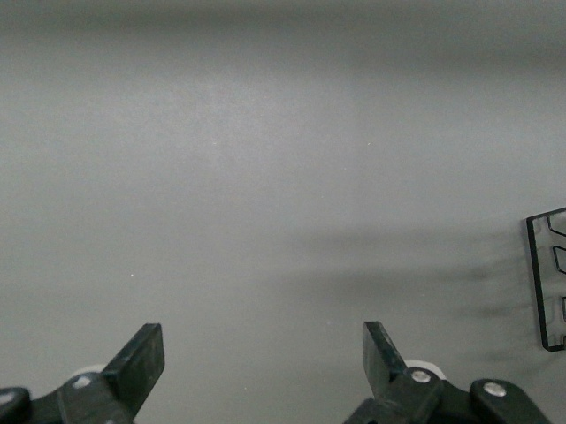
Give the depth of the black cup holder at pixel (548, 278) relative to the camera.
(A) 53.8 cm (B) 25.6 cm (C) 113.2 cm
A
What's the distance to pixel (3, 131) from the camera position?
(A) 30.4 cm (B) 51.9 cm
B
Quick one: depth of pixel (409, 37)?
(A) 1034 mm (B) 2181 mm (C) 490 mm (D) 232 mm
C
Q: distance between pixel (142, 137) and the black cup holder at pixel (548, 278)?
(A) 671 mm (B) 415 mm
A
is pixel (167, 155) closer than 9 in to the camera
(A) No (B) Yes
A
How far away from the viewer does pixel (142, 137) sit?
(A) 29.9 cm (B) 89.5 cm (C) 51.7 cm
C
